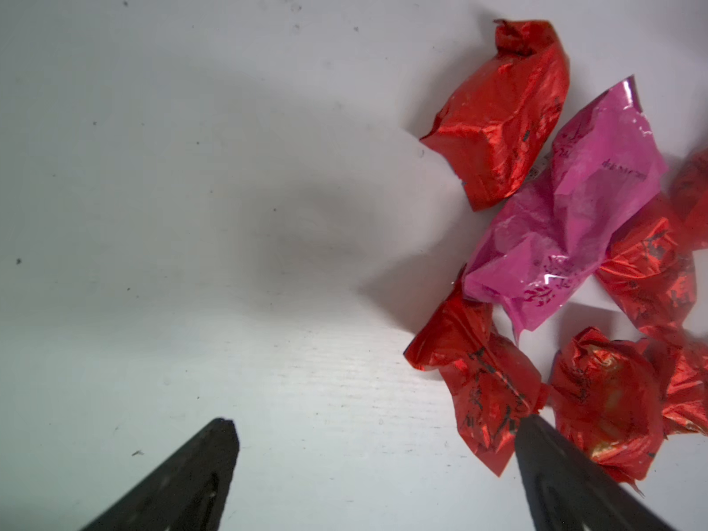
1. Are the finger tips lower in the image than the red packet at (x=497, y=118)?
yes
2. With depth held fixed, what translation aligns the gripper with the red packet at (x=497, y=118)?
2.0 in to the right, 3.2 in up
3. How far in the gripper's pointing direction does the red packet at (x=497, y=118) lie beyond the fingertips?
3.3 in
